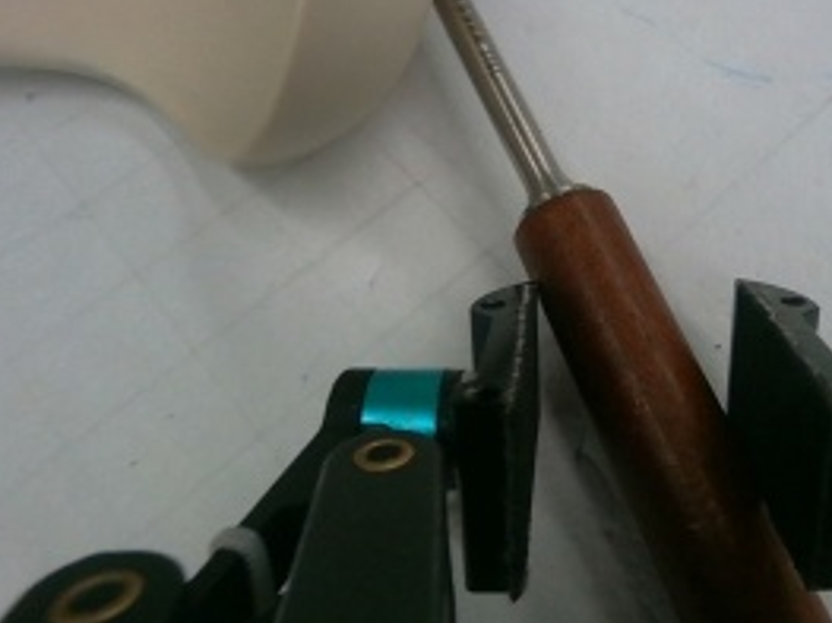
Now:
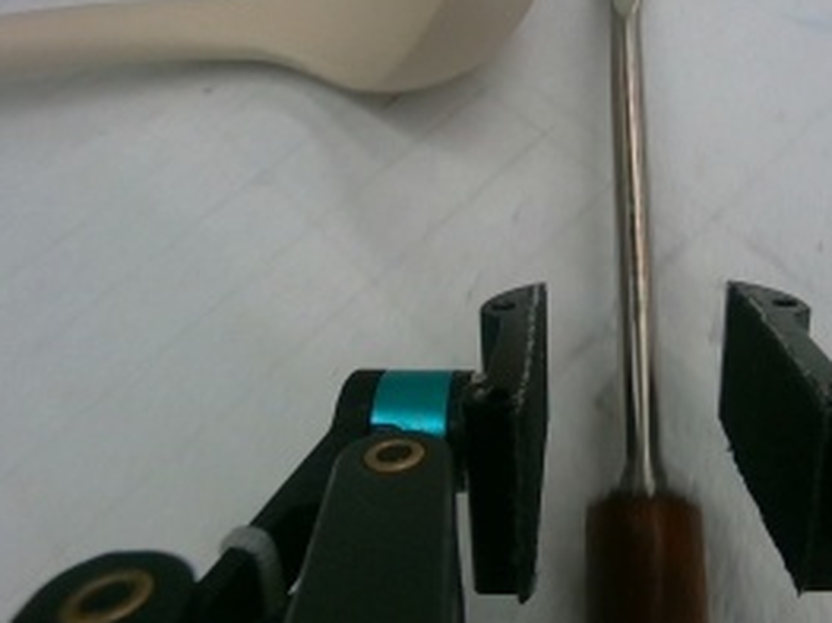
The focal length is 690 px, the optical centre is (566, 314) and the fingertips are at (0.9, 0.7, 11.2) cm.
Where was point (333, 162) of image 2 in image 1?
[177, 195]
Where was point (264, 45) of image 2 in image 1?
[90, 62]
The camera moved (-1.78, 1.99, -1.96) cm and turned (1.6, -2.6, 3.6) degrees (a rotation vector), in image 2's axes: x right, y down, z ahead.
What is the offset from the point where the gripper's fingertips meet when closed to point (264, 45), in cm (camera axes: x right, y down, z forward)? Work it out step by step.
Same point in image 1: (90, 62)
Lens distortion: small
Without the rotation = (90, 62) rotated by (-1.6, 2.6, -3.6) degrees = (125, 119)
Parallax in x = 125 - 264 = -139 px
Pixels from centre = 125 - 566 = -441 px
Depth = (focal length · move right - pixels from centre · move ahead) / parallax = (690 · (-1.78) - (-441) · (-1.96)) / (-139) = (-1228.2 - 864.36) / (-139) = -2092.56 / (-139) = 15.1 cm
Right of the camera = (x - centre x) · depth / focal length = (264 - 566) · 15.1 / 690 = -6.6 cm
Down from the camera = (y - centre y) · depth / focal length = (45 - 314) · 15.1 / 690 = -5.9 cm
Offset = (right, down, depth) - fingertips = (-6.6, -5.9, 15.1) - (0.9, 0.7, 11.2) = (-7.5, -6.6, 3.9) cm
Is that point where the fingertips would close? no
